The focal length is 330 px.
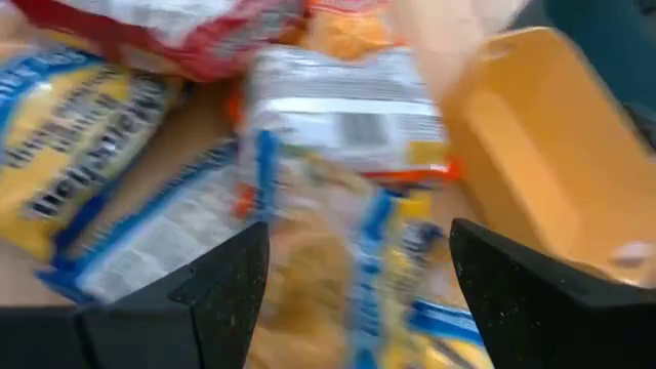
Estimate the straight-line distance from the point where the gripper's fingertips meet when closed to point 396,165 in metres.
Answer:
0.082

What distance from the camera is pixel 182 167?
20.3 cm

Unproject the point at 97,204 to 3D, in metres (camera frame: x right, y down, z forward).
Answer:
(-0.114, 0.010, 0.165)

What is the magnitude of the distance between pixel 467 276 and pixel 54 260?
177 mm

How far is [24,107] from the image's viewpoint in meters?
0.147

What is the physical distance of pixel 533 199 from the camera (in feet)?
1.046

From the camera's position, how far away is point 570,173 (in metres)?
0.337

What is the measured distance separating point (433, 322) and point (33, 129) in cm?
22.4

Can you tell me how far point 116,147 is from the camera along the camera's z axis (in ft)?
0.538

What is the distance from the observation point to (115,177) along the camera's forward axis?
0.546 ft

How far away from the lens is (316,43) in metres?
0.243

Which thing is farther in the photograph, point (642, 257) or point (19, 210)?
point (642, 257)

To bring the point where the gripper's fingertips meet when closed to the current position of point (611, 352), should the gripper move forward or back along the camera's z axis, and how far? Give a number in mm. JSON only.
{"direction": "back", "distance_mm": 57}

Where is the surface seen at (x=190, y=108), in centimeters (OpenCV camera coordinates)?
(-9.0, -5.0, 21.9)

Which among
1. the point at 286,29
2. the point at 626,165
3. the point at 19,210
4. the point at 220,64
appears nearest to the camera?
the point at 19,210

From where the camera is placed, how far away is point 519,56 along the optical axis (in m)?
0.313

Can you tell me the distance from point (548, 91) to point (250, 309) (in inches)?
14.35

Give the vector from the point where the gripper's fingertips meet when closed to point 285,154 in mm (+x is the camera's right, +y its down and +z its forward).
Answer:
(-30, -33, 50)

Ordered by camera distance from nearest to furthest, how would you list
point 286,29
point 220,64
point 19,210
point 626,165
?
1. point 19,210
2. point 220,64
3. point 286,29
4. point 626,165

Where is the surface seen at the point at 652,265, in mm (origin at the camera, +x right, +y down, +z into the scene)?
(226, 56, 228)

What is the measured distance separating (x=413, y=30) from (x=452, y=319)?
0.279 meters

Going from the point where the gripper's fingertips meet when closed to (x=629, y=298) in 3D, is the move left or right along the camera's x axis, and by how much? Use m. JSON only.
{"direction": "right", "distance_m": 0.041}

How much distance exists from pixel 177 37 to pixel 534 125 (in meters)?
0.347

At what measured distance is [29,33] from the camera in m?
0.169

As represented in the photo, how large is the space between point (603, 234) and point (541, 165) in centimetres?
8.4

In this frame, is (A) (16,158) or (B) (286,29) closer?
(A) (16,158)

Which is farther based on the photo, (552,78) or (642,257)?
(552,78)
